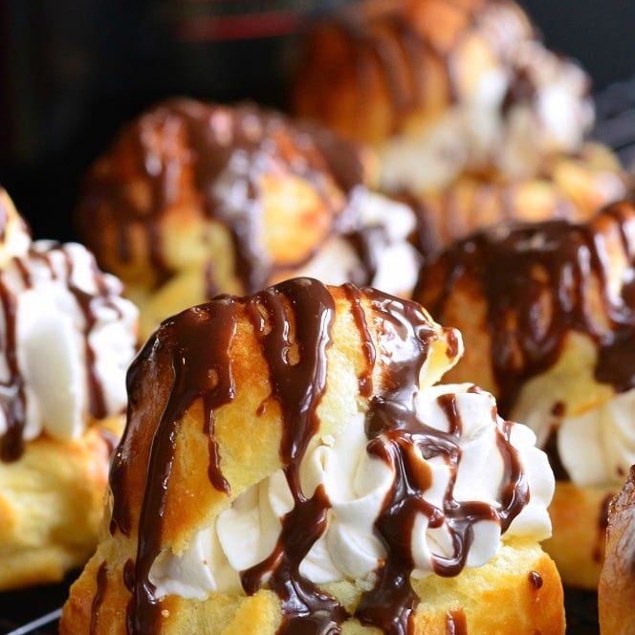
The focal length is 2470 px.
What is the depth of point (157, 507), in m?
0.365
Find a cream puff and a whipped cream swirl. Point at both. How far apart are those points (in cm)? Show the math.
Cream puff: pixel (313, 540), depth ≈ 36.3 cm
Whipped cream swirl: pixel (366, 501), depth ≈ 36.1 cm
Gap in the image plane ≈ 1.0 cm
Depth gap = 36.3 − 36.1 = 0.2 cm
Distance = √(gap in the image plane² + depth gap²) = √(1.0² + 0.2²) = 1.0 cm
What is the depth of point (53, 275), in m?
0.425
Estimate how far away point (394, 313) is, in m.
0.375
